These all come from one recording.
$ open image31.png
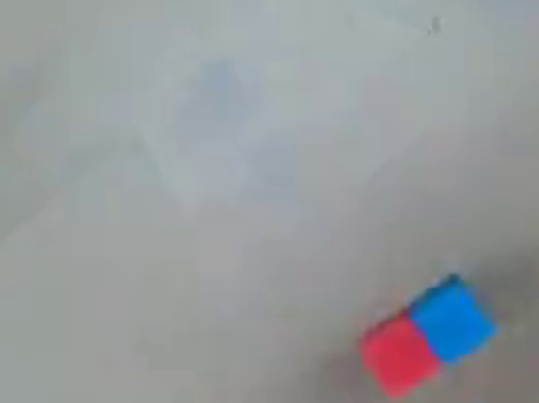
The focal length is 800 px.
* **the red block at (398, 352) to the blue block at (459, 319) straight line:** 3.9 centimetres
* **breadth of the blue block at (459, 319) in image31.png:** 3.7 centimetres
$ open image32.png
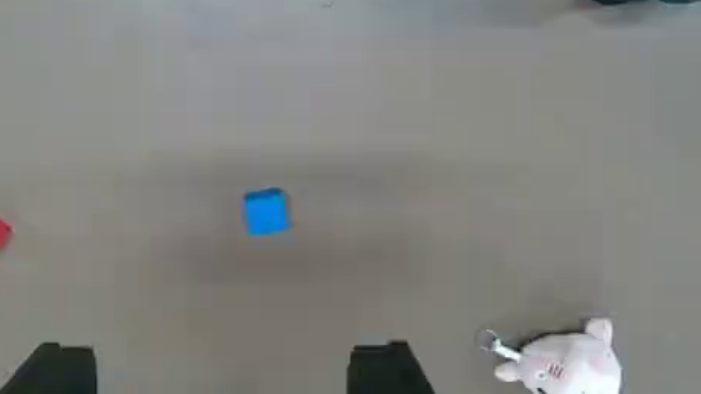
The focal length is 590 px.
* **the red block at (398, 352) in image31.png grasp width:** 3.6 centimetres
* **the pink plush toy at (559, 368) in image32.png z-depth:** 56.8 centimetres
